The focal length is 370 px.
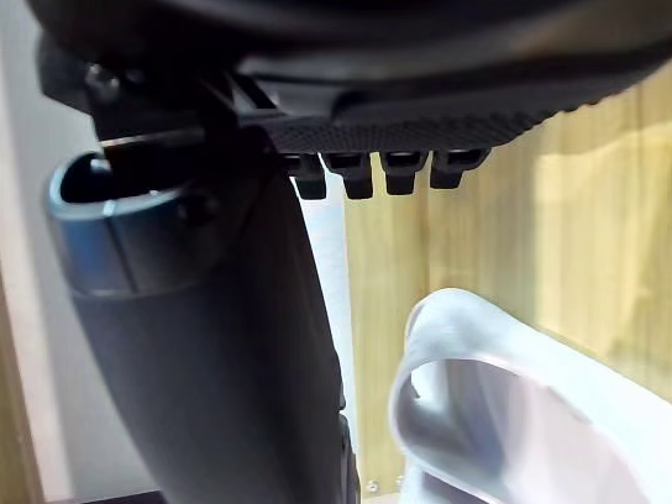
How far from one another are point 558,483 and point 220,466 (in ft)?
0.43

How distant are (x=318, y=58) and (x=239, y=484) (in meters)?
0.07

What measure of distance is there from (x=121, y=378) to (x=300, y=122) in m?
0.05

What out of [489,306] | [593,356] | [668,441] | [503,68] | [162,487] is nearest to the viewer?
[503,68]

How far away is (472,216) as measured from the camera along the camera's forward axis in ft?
0.66

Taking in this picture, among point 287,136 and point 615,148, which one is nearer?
point 287,136

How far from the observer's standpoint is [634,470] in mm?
92

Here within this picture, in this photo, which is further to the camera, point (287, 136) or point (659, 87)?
point (659, 87)

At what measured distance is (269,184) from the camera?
62 mm

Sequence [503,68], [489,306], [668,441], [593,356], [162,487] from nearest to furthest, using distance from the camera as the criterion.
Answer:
[503,68] < [162,487] < [668,441] < [593,356] < [489,306]

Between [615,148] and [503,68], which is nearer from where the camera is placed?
[503,68]

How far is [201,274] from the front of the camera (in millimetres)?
50

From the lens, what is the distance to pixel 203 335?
0.05 m

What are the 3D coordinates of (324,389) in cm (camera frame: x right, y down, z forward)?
(-0.2, 2.7, 7.5)

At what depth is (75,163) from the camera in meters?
0.06

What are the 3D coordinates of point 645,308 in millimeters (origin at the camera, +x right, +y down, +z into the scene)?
(94, 17, 108)

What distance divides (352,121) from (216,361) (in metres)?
0.04

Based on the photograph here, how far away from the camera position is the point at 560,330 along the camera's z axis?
135mm

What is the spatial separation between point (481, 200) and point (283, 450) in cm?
16.3

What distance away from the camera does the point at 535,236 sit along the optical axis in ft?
0.49

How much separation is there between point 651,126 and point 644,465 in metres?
0.09

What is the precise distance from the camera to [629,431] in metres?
0.10

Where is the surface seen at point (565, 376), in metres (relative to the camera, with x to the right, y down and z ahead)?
(0.076, 0.041, 0.119)
